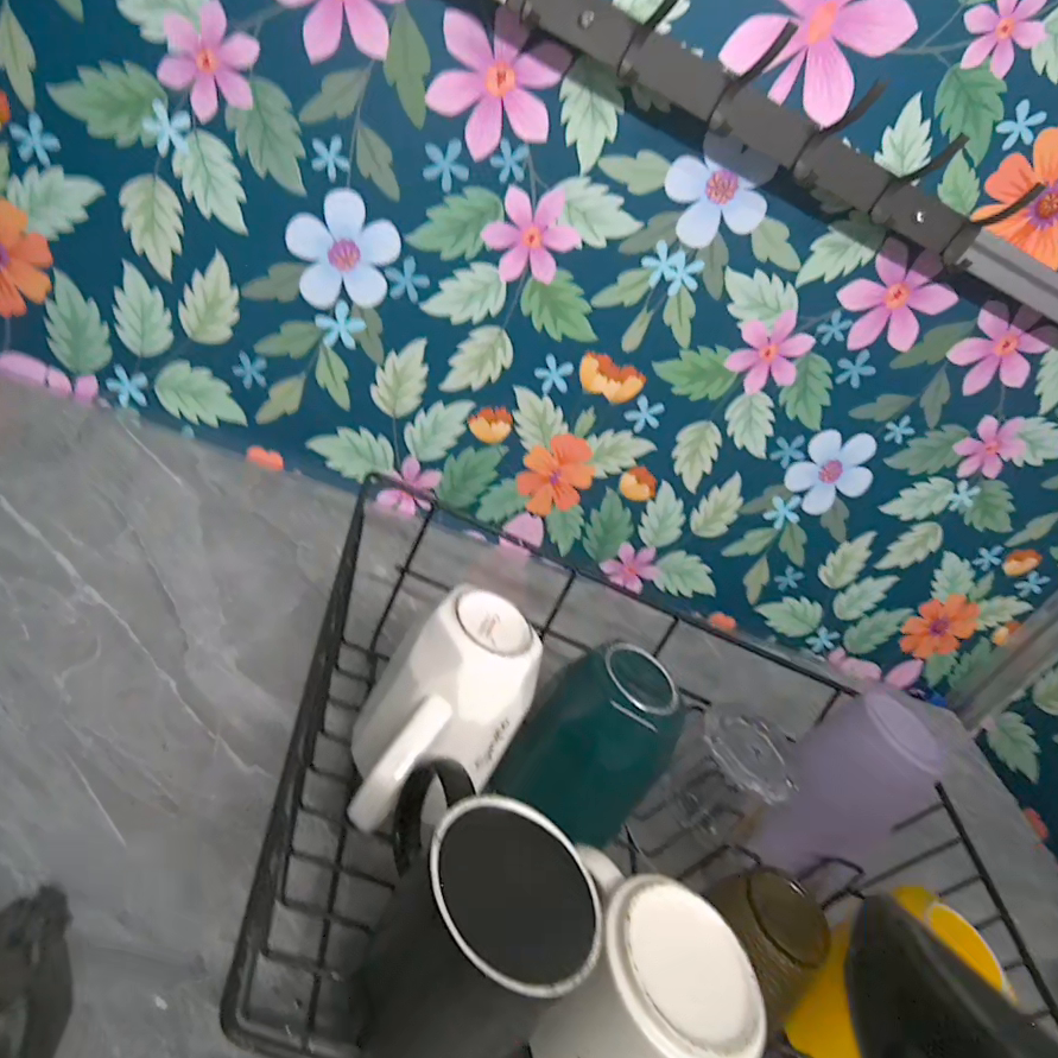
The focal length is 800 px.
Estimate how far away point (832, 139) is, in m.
0.57
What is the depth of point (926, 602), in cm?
87.2
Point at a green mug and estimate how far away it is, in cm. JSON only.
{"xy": [596, 740], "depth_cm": 43.2}
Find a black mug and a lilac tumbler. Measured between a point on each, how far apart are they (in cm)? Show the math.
Black mug: pixel (486, 943), depth: about 30.5 cm
Lilac tumbler: pixel (866, 765), depth: about 49.1 cm
Offset across the image: about 24.1 cm
Depth offset = 49.1 - 30.5 = 18.6 cm
Straight-line distance = sqrt(offset across the image^2 + depth offset^2) = sqrt(24.1^2 + 18.6^2) = 30.4 cm
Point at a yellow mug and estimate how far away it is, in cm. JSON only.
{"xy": [818, 1027], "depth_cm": 42.3}
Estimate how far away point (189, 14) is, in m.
0.54
